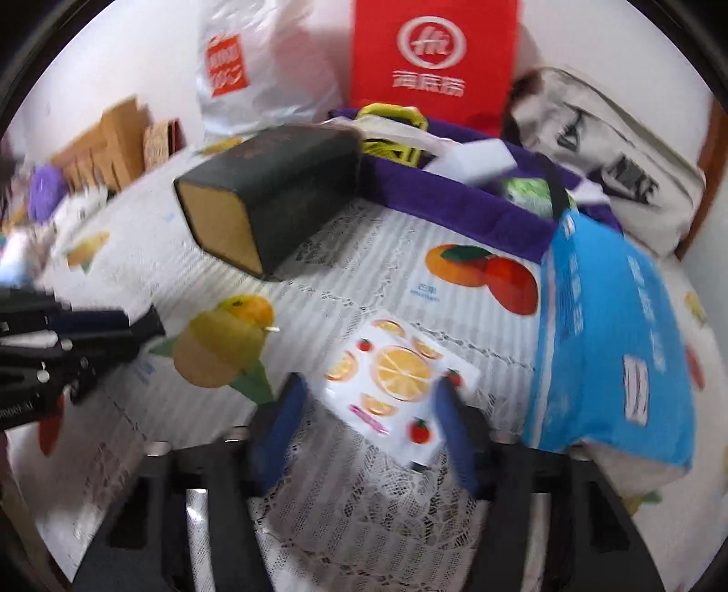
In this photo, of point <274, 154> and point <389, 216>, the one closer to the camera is point <274, 154>.
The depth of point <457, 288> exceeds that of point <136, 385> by 5.7 cm.
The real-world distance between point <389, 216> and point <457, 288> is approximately 8.3 cm.
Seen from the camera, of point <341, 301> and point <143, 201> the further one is point <143, 201>.
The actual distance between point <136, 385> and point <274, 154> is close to 15.5 cm.
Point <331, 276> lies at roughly 16.7 cm from the camera.
